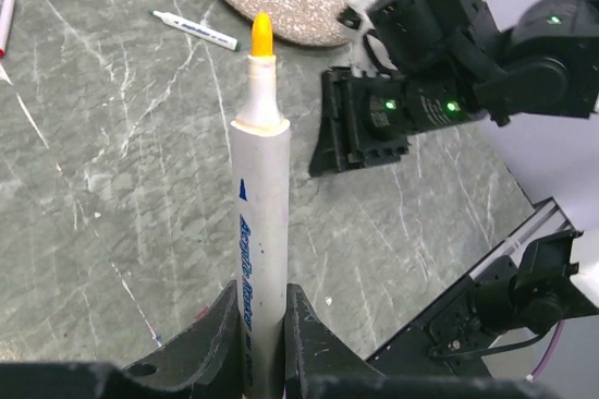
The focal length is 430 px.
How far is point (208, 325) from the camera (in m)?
0.102
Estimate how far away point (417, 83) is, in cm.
34.8
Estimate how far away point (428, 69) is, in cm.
33.7
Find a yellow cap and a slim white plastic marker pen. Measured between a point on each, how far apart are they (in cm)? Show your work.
Yellow cap: at (261, 32), depth ≈ 7.7 cm
Slim white plastic marker pen: at (259, 132), depth ≈ 8.4 cm
Offset across the image ≈ 1.7 cm
Depth offset = 8.4 − 7.7 = 0.7 cm
Total distance = √(offset across the image² + depth offset²) = √(1.7² + 0.7²) = 1.8 cm
